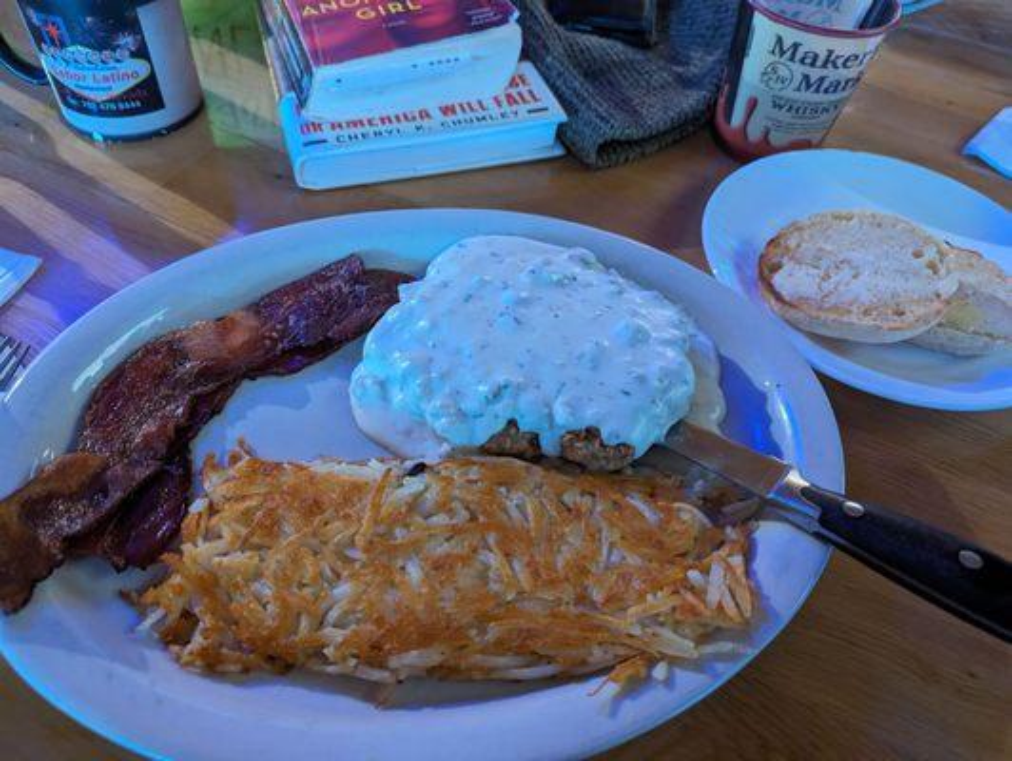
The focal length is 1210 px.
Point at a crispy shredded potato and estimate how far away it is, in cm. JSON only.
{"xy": [446, 571], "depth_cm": 40.2}
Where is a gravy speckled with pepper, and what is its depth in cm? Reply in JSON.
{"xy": [529, 354], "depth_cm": 44.4}
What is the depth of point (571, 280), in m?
0.47
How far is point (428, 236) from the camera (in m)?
0.51
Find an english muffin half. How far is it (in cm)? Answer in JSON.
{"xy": [856, 276], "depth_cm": 51.1}
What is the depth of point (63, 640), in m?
0.38
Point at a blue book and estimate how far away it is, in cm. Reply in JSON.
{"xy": [417, 132], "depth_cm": 58.5}
